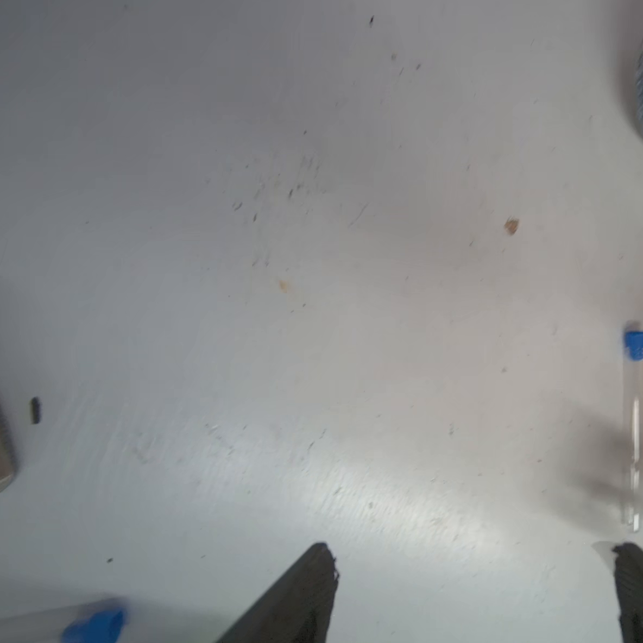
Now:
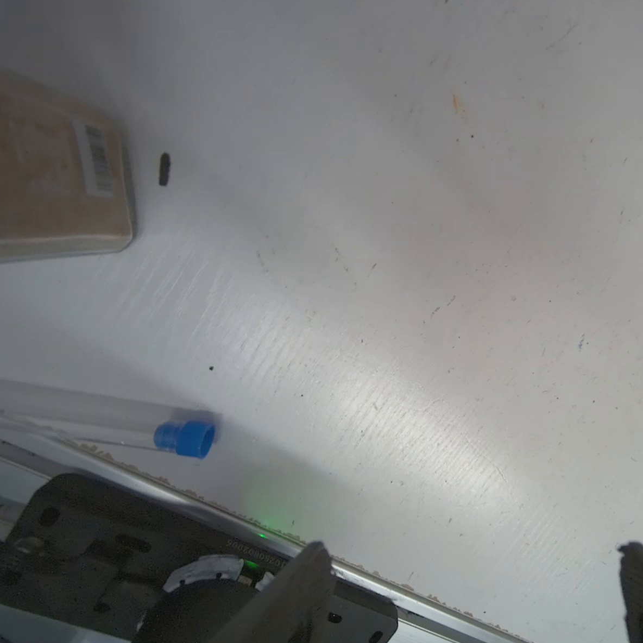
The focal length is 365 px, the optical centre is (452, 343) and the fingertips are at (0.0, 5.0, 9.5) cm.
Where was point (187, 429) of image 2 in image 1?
[93, 622]
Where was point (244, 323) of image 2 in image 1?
[133, 512]
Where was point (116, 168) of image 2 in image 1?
out of view
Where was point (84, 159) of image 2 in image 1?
out of view
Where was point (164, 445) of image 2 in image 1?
out of view
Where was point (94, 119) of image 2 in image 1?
out of view
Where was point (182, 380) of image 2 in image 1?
[83, 579]
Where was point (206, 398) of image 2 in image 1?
[110, 587]
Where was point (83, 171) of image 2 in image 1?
out of view
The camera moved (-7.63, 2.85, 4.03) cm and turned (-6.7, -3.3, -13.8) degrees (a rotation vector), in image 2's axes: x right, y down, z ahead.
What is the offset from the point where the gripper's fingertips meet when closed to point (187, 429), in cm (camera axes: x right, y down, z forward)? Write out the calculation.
Match in image 1: (93, 622)
Lens distortion: small
Corrected for the turn = (93, 622) rotated by (6.7, 3.3, 13.8) degrees = (108, 470)
Parallax in x = 108 - 187 = -79 px
Pixels from centre = 108 - 452 = -344 px
Depth = (focal length * move right - pixels from centre * move ahead) / parallax = (365 * (-7.63) - (-344) * 4.03) / (-79) = (-2784.95 - (-1386.32)) / (-79) = -1398.63 / (-79) = 17.7 cm
Right of the camera ≈ -13.0 cm
Down from the camera ≈ 3.9 cm
From the fingertips = (right, down, depth) - fingertips = (-13.0, 3.9, 17.7) - (0.0, 5.0, 9.5) = (-13.0, -1.1, 8.2) cm
If I closed now, would that point be between the fingertips? no
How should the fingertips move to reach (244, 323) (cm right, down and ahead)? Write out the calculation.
Match in image 1: (133, 512)
Lens distortion: small
Corrected for the turn = (133, 512) rotated by (6.7, 3.3, 13.8) degrees = (154, 386)
Parallax in x = 154 - 244 = -90 px
Pixels from centre = 154 - 452 = -298 px
Depth = (focal length * move right - pixels from centre * move ahead) / parallax = (365 * (-7.63) - (-298) * 4.03) / (-90) = (-2784.95 - (-1200.94)) / (-90) = -1584.01 / (-90) = 17.6 cm
Right of the camera = (x - centre x) * depth / focal length = (244 - 452) * 17.6 / 365 = -10.0 cm
Down from the camera = (y - centre y) * depth / focal length = (323 - 343) * 17.6 / 365 = -1.0 cm
From the fingertips = (right, down, depth) - fingertips = (-10.0, -1.0, 17.6) - (0.0, 5.0, 9.5) = (-10.0, -6.0, 8.1) cm
If I closed now, would that point be between the fingertips? no
